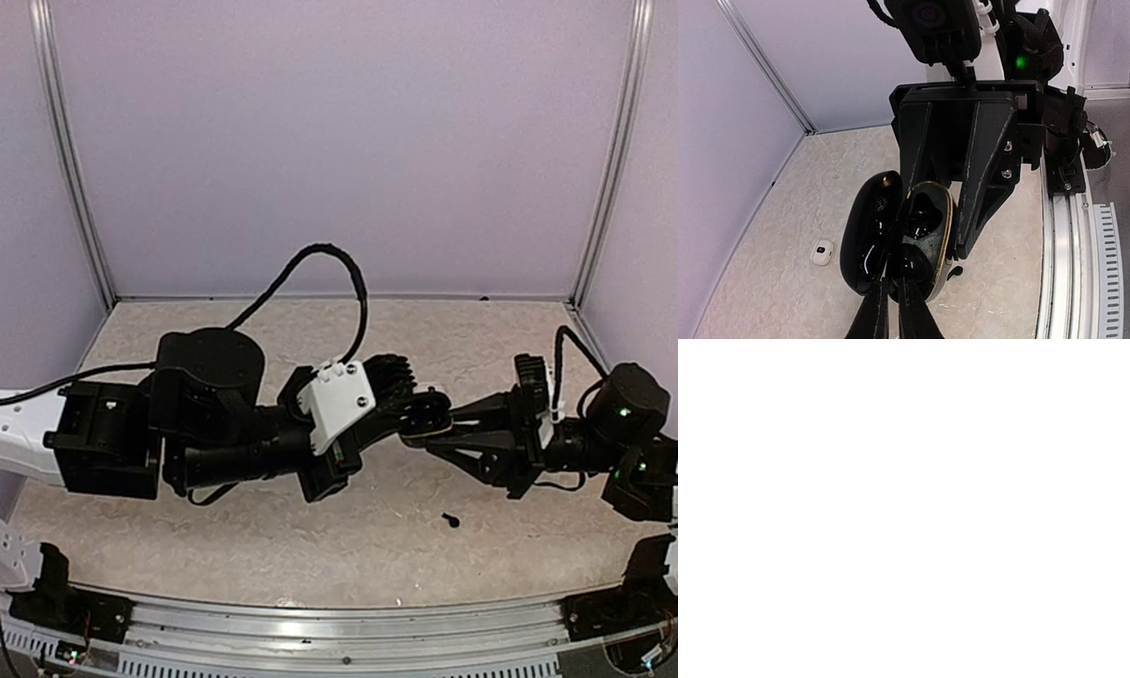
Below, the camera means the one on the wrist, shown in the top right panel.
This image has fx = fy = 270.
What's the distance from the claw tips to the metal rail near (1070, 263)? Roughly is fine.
351 mm
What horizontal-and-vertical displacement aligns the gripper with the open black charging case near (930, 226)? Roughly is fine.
16 mm to the right, 14 mm up
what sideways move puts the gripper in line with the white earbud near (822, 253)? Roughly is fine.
127 mm to the left
